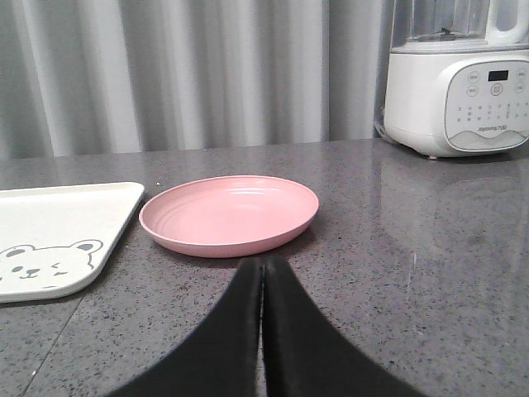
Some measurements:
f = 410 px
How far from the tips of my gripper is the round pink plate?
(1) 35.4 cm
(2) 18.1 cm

1

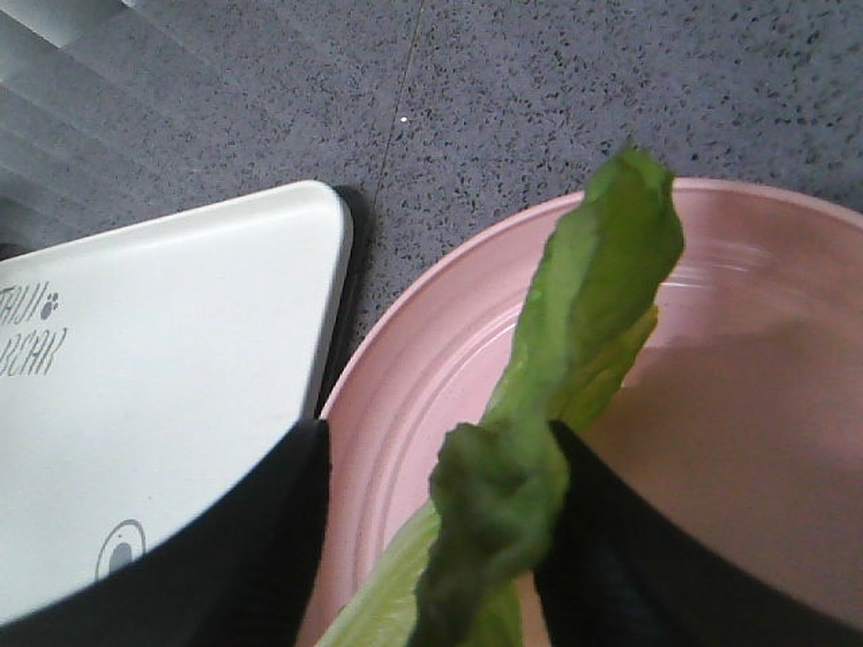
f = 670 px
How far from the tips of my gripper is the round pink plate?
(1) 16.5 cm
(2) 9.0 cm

2

